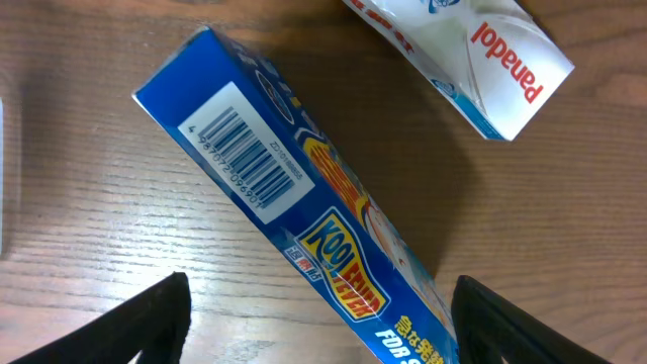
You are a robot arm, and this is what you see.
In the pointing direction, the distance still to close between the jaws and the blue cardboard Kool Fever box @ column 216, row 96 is 1.1 centimetres.
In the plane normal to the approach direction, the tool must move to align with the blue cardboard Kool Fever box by 2.6 centimetres left and 5.6 centimetres up.
